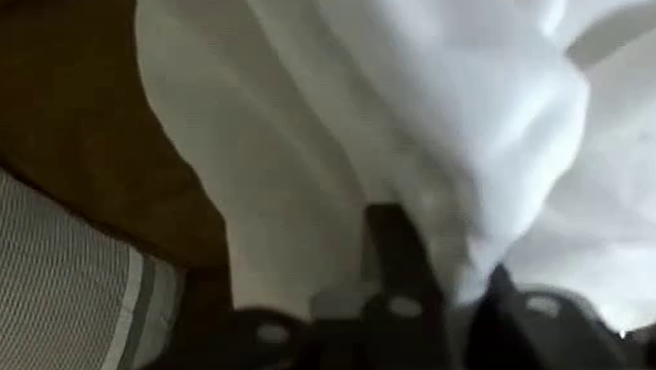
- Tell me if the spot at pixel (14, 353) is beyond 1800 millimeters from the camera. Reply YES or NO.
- NO
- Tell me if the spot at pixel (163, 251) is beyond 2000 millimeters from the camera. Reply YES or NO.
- NO
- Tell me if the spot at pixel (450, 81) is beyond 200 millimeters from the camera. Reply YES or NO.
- NO
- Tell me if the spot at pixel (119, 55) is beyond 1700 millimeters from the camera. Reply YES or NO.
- NO
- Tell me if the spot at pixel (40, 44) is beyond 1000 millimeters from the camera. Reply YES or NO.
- NO
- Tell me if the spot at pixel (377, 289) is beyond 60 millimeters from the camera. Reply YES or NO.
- YES
